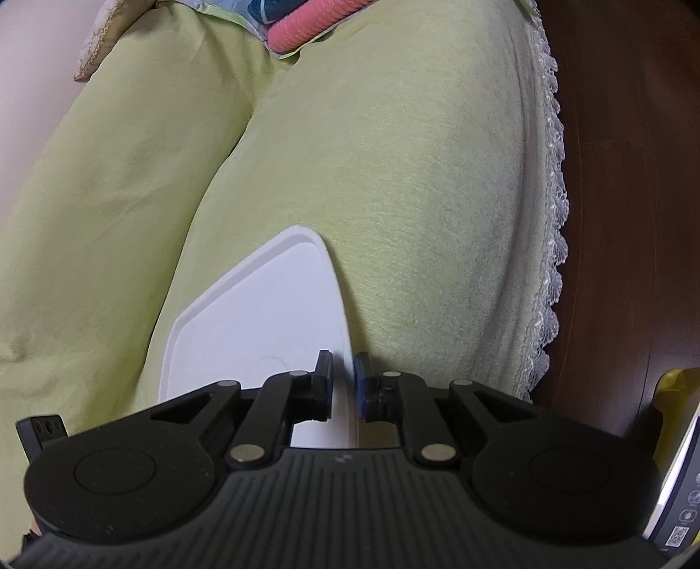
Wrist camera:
> I'm trying to tell which is farther from the camera, the surface at (96,335) or the surface at (195,150). Tell me briefly.
That would be the surface at (195,150).
> Is the distance from the camera to the surface at (323,336) smaller than the distance from the camera to the surface at (493,429)? (yes/no)
No.
> Along the viewing direction, how far away is the surface at (519,56)? Give it in cm. Tell me briefly.
Looks like 30.4 cm.
> how far is the surface at (436,271) from the surface at (493,429) in real life
Give it in cm. Tell me briefly.
Somewhere around 13.6 cm.
> From where this photo was taken, how far away is the surface at (85,299)? Give it in cm. Tell me briefly.
Looks like 51.2 cm.
> Can you tell how far the surface at (436,271) is from the camera? Give it in cm. Tell me briefly.
About 19.0 cm.
